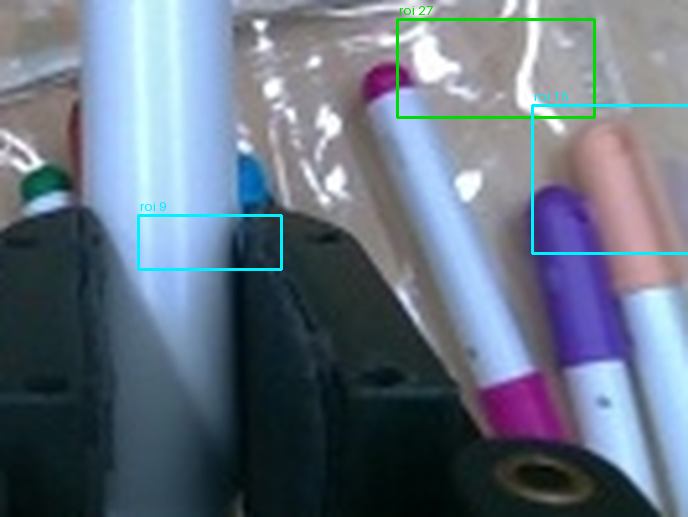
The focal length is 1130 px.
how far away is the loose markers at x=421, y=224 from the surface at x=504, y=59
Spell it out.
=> six centimetres
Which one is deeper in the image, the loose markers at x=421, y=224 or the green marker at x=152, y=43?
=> the loose markers
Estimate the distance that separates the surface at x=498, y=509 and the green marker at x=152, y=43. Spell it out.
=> six centimetres
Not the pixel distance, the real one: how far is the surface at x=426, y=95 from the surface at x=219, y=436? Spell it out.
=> twenty-four centimetres
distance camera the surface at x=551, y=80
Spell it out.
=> thirty-three centimetres
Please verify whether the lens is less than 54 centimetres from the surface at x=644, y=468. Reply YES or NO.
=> YES
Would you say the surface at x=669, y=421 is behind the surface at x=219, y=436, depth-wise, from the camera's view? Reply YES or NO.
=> YES
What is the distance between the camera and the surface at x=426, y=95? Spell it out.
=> thirty-three centimetres
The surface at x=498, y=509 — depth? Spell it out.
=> seven centimetres
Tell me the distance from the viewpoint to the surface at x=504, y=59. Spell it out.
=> thirty-three centimetres
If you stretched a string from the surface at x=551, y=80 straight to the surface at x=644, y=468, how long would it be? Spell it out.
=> eleven centimetres
